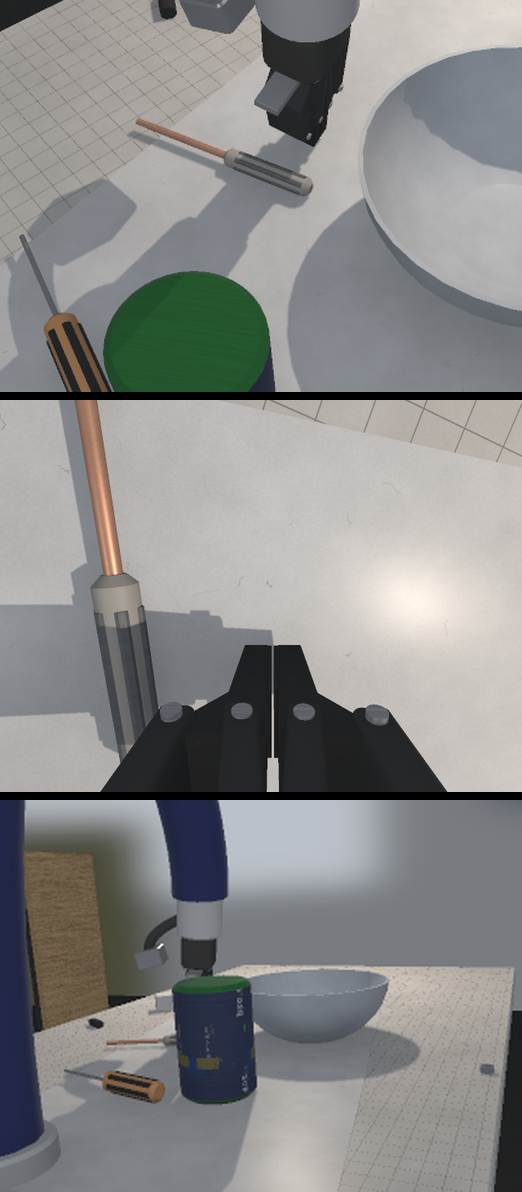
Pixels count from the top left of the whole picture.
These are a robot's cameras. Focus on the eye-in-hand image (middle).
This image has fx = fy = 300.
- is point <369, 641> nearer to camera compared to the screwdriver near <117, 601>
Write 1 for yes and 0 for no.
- 0
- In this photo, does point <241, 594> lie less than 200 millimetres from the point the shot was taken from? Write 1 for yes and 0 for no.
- 1
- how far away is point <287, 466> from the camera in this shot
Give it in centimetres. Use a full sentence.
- The range from the camera to point <287, 466> is 9.5 centimetres.
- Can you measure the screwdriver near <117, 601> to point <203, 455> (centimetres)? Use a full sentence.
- The screwdriver near <117, 601> and point <203, 455> are 5.0 centimetres apart.
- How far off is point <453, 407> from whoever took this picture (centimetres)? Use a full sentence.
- Seen from the camera, point <453, 407> lies at a depth of 9.8 centimetres.
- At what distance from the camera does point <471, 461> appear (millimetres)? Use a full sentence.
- The range from the camera to point <471, 461> is 102 millimetres.
